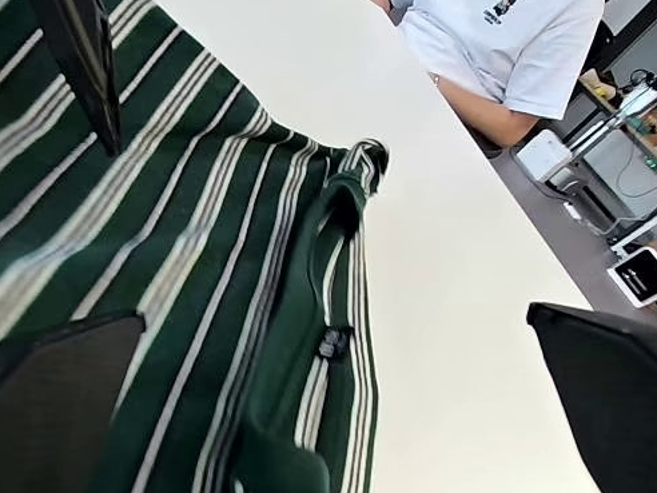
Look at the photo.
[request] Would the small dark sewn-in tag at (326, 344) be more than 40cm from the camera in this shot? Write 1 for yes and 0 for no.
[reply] 0
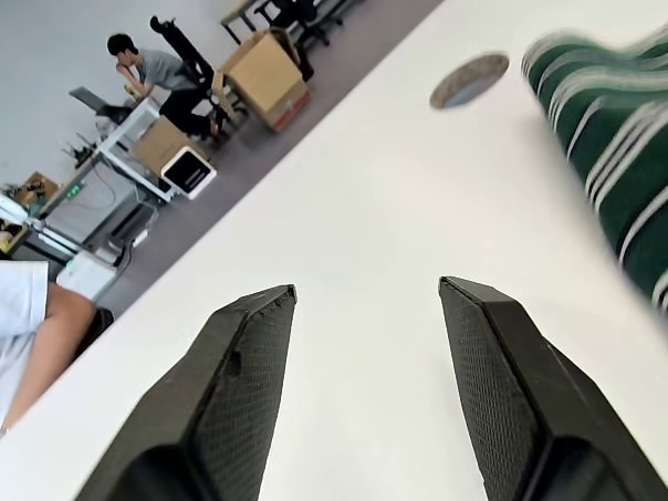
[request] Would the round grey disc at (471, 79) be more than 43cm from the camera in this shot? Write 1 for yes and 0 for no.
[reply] 0
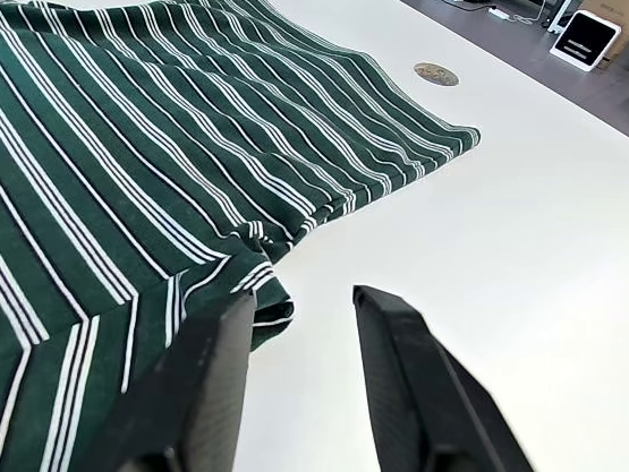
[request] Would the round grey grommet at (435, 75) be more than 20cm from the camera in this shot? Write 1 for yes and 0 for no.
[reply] 1
